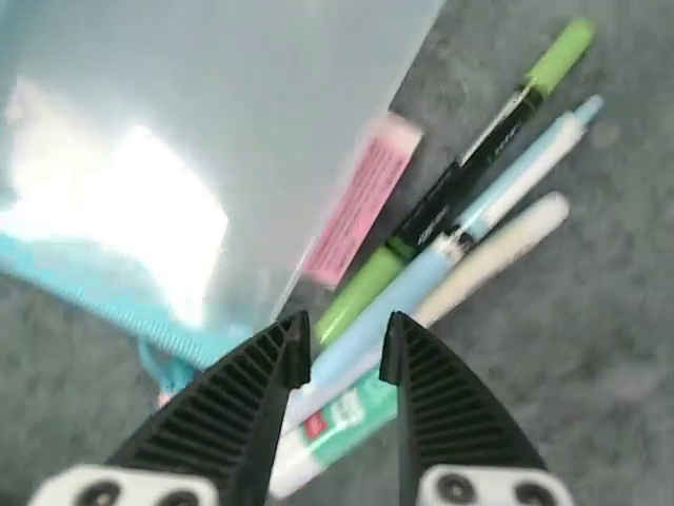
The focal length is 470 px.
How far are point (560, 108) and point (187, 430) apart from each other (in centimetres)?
15.6

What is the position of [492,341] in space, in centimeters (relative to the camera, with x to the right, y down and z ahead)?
(5.6, 3.4, 18.5)

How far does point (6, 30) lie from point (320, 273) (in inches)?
5.06

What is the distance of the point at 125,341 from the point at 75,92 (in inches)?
3.45

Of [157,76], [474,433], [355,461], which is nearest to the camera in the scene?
[474,433]

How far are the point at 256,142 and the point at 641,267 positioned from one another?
15.1 centimetres

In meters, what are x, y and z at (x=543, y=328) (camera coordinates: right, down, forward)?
(0.076, 0.029, 0.185)

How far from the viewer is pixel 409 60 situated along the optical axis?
0.16 metres

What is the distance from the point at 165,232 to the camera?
0.550 feet

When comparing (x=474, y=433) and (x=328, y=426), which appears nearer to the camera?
(x=474, y=433)

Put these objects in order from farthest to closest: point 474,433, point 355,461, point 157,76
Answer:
point 355,461 > point 157,76 > point 474,433

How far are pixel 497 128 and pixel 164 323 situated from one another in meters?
0.14

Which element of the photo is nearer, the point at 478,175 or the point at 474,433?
the point at 474,433

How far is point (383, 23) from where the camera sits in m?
0.16

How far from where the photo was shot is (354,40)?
0.517 ft

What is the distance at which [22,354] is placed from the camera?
175 mm

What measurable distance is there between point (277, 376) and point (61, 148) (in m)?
0.11

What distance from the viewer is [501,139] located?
166 millimetres

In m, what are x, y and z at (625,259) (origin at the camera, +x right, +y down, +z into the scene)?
(0.105, 0.002, 0.181)

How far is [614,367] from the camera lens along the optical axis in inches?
7.50

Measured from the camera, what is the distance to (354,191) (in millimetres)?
165

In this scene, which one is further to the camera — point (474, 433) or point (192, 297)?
point (192, 297)

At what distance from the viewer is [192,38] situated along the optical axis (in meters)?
0.15
